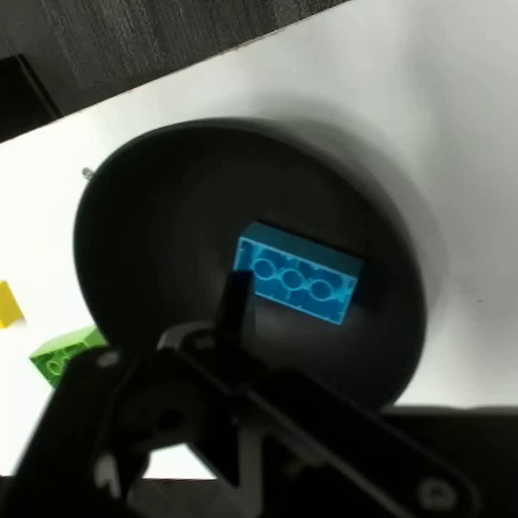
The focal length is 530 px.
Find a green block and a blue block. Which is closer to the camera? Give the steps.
Green block: pixel (52, 357), depth ~ 38.6 cm
Blue block: pixel (307, 274), depth ~ 27.0 cm
Comparison: 27.0 < 38.6
Closer: blue block
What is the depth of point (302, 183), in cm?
26.5
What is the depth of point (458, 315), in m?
0.28
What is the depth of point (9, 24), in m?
1.24
